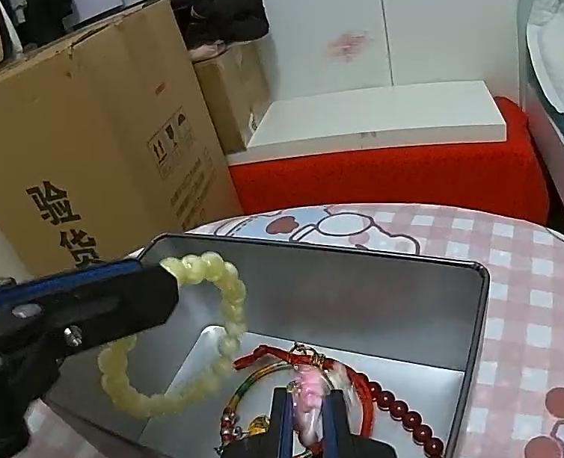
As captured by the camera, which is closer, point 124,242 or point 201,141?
point 124,242

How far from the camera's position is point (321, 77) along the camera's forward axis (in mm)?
1308

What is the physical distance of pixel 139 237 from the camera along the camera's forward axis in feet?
2.76

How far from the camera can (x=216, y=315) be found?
0.766 ft

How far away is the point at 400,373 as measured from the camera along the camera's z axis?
19.0 centimetres

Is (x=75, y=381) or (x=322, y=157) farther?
(x=322, y=157)

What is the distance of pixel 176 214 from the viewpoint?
2.803ft

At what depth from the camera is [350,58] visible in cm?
125.4

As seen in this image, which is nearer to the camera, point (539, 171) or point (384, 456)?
point (384, 456)

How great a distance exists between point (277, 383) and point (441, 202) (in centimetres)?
95.5

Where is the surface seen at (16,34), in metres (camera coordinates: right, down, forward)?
(-0.695, -0.534, 1.000)

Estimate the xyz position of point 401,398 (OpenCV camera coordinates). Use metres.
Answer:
(0.050, 0.070, 0.180)

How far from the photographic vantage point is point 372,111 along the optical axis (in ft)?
3.78

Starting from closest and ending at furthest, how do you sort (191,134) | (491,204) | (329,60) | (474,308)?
(474,308)
(191,134)
(491,204)
(329,60)

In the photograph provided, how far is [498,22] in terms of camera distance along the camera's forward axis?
1.08 meters

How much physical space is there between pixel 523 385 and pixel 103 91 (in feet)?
2.26

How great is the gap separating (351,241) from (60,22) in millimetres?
1270

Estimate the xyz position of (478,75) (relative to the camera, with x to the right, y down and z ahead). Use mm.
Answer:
(552, -455, 1194)

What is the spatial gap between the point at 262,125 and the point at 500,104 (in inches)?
25.93

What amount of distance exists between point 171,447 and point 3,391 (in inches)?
5.48

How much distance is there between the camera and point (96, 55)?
65.3cm

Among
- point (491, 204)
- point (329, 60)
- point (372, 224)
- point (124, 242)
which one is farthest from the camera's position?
point (329, 60)

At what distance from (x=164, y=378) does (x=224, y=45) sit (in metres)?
0.99
